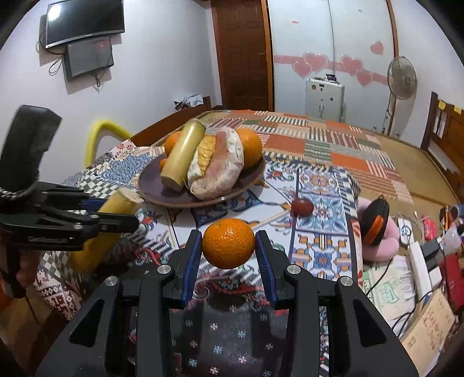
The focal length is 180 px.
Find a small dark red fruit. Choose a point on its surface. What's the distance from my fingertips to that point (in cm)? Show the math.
Where the fingertips would meet: pixel (228, 241), depth ≈ 12.9 cm
Small dark red fruit: pixel (302, 206), depth ≈ 19.3 cm
Forward = object depth − fingertip depth = 19.3 − 12.9 = 6.4 cm
Right of the fingertips ≈ 8.6 cm
Down from the fingertips ≈ -2.0 cm
Straight-line distance = √(forward² + right² + down²) = √(6.4² + 8.6² + (-2.0)²) = 10.9 cm
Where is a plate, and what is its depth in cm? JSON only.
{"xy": [162, 194], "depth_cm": 23.5}
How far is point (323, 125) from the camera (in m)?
0.964
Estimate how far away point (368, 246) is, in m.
0.275
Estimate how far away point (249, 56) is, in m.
2.043
